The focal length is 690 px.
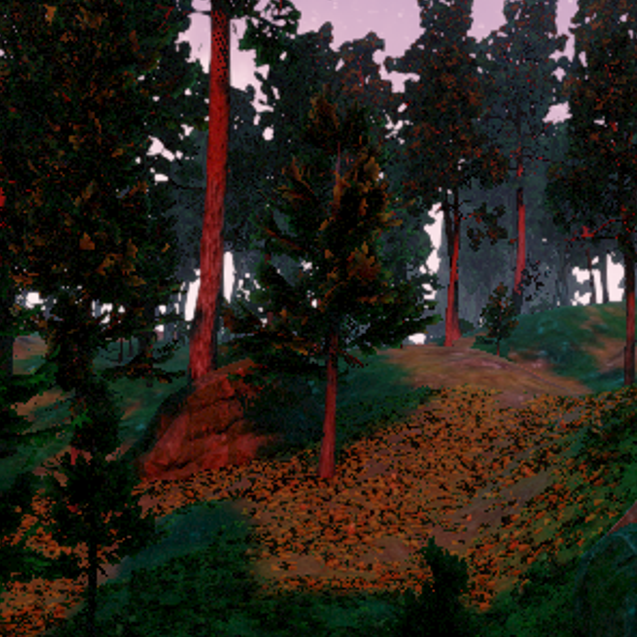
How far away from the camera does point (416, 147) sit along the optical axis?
2161 inches

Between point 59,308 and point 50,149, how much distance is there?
9221mm

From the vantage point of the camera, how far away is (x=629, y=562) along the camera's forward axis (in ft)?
36.2

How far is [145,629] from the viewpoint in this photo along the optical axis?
57.5 feet

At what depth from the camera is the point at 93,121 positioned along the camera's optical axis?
32413 millimetres

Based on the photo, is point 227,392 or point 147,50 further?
point 147,50

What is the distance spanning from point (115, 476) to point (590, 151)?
1477 inches

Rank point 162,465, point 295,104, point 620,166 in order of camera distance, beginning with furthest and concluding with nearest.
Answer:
point 295,104, point 620,166, point 162,465

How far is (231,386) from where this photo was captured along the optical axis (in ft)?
117

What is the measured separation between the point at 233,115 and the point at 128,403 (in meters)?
40.1

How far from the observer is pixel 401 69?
72354mm

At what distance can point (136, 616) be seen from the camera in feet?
61.7

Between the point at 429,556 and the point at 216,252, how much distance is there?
30434 millimetres

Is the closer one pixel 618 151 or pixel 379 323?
pixel 379 323

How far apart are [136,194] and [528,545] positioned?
2323 centimetres

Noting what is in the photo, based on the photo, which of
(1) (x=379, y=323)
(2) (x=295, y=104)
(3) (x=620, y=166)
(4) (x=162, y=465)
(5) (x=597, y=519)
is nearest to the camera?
(5) (x=597, y=519)

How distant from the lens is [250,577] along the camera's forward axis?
19.8 metres

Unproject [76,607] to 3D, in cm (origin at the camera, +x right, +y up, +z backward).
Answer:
(-765, -925, -2163)

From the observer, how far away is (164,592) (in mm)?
20162

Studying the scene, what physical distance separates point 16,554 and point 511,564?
49.1 feet

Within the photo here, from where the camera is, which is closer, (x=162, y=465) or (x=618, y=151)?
(x=162, y=465)

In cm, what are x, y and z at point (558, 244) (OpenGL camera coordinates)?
(2770, 828, -7866)

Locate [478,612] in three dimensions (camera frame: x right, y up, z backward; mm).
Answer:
(4219, -7741, -17301)
